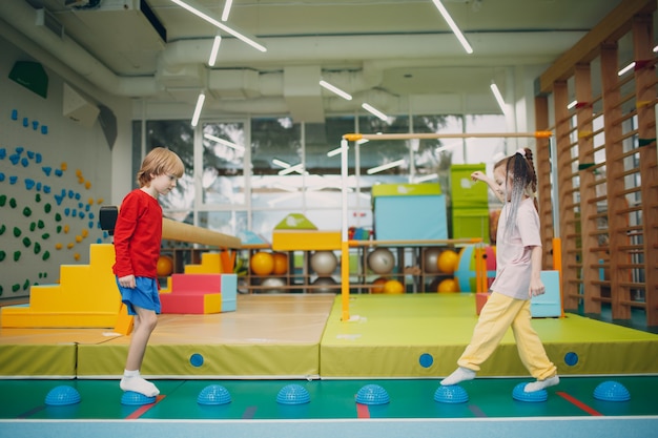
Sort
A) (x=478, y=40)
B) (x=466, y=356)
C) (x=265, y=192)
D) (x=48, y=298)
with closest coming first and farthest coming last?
(x=466, y=356), (x=48, y=298), (x=478, y=40), (x=265, y=192)

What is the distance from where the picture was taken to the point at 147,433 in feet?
6.92

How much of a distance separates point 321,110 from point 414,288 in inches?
153

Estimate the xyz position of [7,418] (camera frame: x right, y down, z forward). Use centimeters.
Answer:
(-141, 88, 231)

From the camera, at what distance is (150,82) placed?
32.0 ft

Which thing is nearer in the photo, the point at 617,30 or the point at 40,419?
the point at 40,419

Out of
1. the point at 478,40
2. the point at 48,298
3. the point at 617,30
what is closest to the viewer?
the point at 48,298

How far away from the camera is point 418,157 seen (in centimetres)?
1121

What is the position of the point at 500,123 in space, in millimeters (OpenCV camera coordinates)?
(3676, -2046, 11266)

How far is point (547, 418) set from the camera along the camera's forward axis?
6.97 ft

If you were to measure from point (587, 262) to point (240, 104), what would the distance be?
710 centimetres

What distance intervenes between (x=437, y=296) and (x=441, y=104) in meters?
5.63

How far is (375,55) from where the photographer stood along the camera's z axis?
8.26m

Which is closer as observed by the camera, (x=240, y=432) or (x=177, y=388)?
(x=240, y=432)

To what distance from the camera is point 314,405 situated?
8.25ft

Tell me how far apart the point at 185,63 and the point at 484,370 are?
7176 millimetres

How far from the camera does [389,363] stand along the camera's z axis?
305 cm

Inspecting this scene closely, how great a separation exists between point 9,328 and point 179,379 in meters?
1.67

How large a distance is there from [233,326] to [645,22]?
4.56 m

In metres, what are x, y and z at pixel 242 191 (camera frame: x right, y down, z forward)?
(-1.84, -0.58, 11.18)

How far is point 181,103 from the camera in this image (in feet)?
36.8

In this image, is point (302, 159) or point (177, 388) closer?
point (177, 388)

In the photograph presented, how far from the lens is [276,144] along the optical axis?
11.3 m
